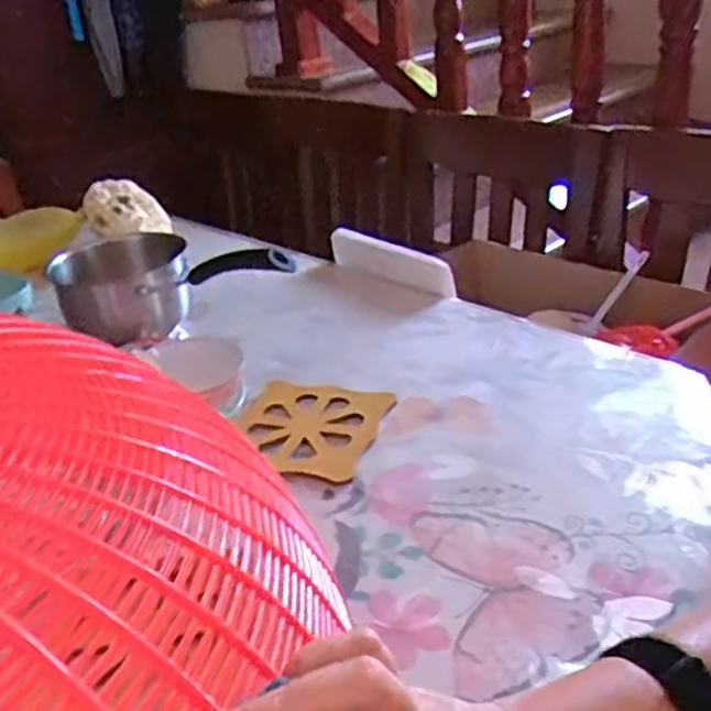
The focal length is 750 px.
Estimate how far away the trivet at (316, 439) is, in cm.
69.5
